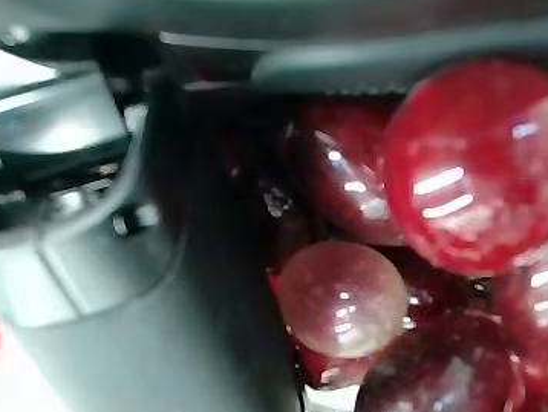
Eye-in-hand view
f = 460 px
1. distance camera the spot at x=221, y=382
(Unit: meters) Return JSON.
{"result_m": 0.060}
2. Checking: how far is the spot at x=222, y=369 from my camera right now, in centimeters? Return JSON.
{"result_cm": 6.0}
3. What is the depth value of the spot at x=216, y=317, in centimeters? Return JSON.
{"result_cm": 5.8}
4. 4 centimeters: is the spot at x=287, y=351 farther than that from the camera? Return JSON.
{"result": true}
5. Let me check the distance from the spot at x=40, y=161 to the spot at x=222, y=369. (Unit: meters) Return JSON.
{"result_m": 0.034}
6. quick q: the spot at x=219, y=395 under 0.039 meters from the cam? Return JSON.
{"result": false}
